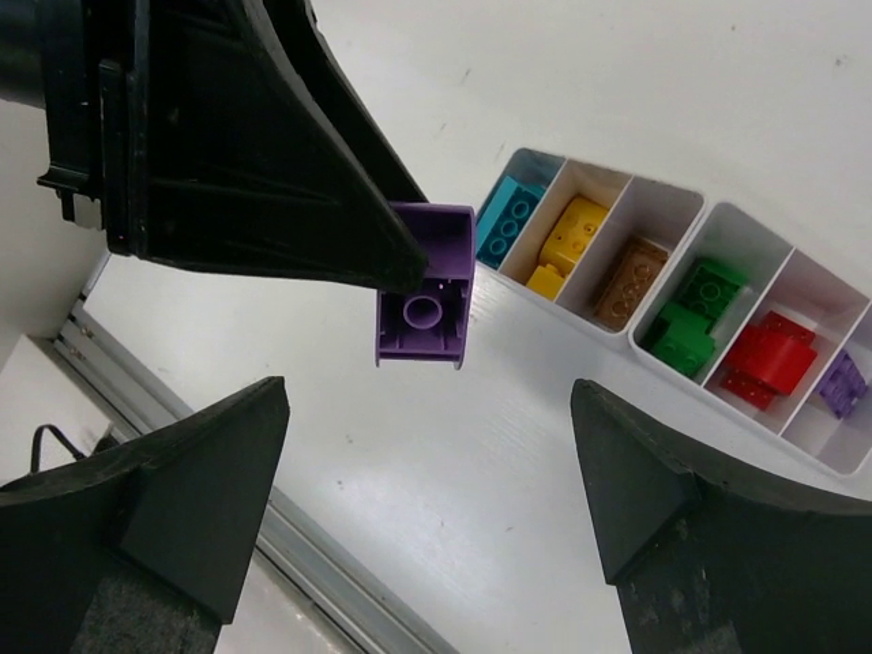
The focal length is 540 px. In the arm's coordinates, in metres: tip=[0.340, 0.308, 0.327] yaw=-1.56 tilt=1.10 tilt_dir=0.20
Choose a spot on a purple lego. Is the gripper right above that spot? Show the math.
Purple lego: pixel (418, 326)
Where the gripper would land: (573, 415)
Offset right in the picture ≈ -0.014 m
Offset up in the picture ≈ 0.024 m
Picture right, in the arm's axes = (cos(yaw), sin(yaw)) = (cos(-1.56), sin(-1.56)) = (0.011, -1.000)
Picture up, in the arm's axes = (-sin(yaw), cos(yaw)) = (1.000, 0.011)
Move = offset right × picture right + offset up × picture up = -0.014 × (0.011, -1.000) + 0.024 × (1.000, 0.011) = (0.024, 0.014) m
Goal = tip + move = (0.340, 0.308) + (0.024, 0.014) = (0.364, 0.322) m
Distance to move = √(0.024² + 0.014²) = 0.028 m
Lined up (within 0.02 m)? 0.028 ≥ 0.02, so no
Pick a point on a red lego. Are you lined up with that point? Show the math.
Red lego: pixel (777, 360)
Where the gripper would land: (573, 415)
Offset right in the picture ≈ 0.135 m
Offset up in the picture ≈ 0.032 m
Picture right, in the arm's axes = (cos(yaw), sin(yaw)) = (cos(-1.56), sin(-1.56)) = (0.011, -1.000)
Picture up, in the arm's axes = (-sin(yaw), cos(yaw)) = (1.000, 0.011)
Move = offset right × picture right + offset up × picture up = 0.135 × (0.011, -1.000) + 0.032 × (1.000, 0.011) = (0.033, -0.135) m
Goal = tip + move = (0.340, 0.308) + (0.033, -0.135) = (0.373, 0.173) m
Distance to move = √(0.033² + (-0.135)²) = 0.139 m
Lined up (within 0.02 m)? 0.139 ≥ 0.02, so no
